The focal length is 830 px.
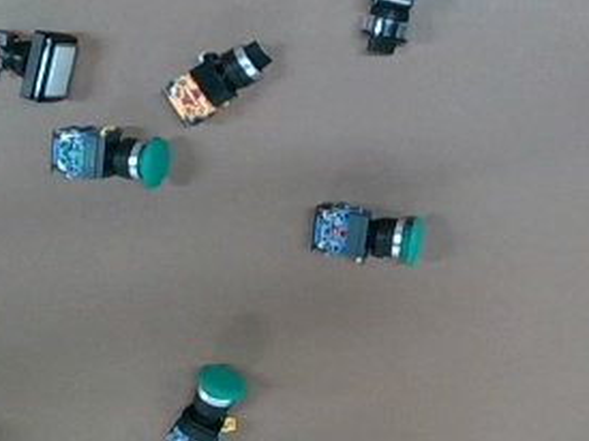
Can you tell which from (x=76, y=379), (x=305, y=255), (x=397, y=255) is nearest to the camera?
(x=397, y=255)

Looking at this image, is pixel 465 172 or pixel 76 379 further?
pixel 76 379

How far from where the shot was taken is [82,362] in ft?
2.294

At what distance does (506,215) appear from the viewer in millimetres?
614

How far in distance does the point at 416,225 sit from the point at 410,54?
0.126 metres

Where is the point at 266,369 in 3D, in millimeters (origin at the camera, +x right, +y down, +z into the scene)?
(-20, 117, 675)

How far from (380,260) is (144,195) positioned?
187 mm

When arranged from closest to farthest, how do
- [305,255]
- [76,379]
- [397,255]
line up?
[397,255]
[305,255]
[76,379]

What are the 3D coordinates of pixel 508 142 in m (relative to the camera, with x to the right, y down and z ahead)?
(0.160, -0.058, 0.602)

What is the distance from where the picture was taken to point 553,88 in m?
0.587

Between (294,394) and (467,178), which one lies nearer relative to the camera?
(467,178)

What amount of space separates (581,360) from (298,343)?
222 millimetres

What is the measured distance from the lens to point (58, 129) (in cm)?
65.9

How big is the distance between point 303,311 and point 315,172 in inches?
4.36

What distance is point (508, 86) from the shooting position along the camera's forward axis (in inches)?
23.33

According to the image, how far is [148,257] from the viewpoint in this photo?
26.37 inches

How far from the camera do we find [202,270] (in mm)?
665

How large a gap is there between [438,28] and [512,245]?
0.173m

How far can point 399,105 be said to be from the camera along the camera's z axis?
0.610 meters

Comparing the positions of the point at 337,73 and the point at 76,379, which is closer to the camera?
the point at 337,73

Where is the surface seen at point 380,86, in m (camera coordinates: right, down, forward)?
(0.064, -0.099, 0.609)

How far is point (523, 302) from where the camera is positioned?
62.7 cm

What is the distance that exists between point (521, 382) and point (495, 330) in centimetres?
4.7
